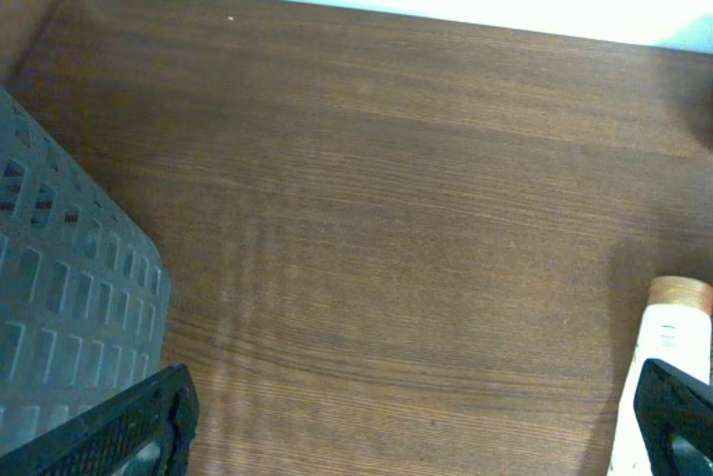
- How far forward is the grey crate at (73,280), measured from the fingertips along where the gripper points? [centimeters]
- ~15.2 cm
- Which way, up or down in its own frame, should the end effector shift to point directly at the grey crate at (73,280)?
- down
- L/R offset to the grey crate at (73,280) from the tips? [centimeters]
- 20.6 cm to the left
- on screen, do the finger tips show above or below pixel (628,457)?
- above
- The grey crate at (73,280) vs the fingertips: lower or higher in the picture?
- higher
